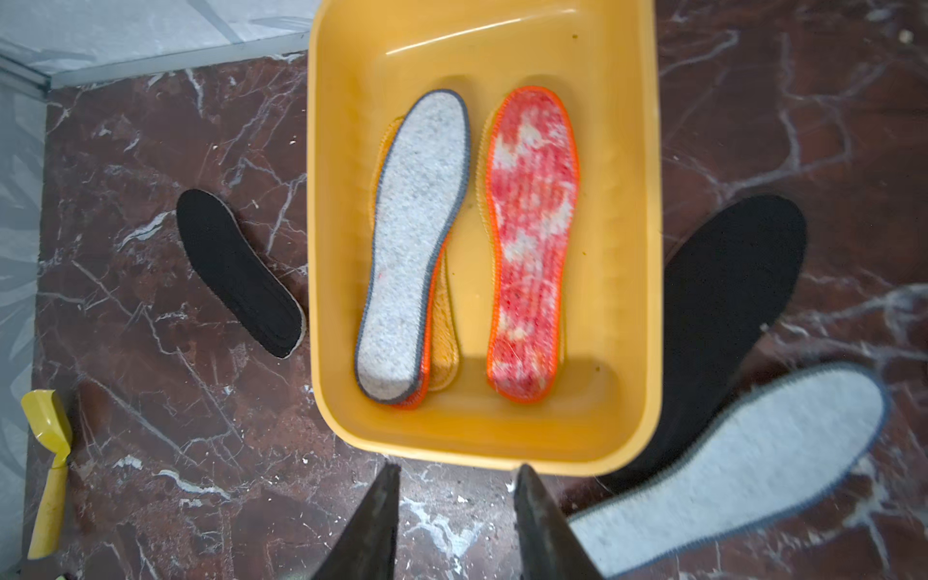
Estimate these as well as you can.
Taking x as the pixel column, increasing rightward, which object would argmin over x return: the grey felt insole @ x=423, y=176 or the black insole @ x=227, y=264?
the black insole
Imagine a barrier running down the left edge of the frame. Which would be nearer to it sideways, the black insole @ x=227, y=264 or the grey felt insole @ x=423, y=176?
the black insole
